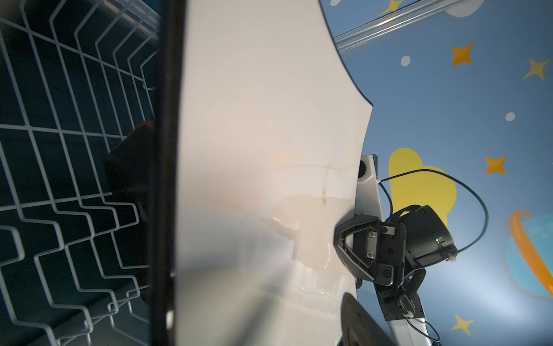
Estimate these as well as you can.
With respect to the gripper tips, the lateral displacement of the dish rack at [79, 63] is 0.272 metres left.
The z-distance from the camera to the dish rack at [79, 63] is 0.278 metres.
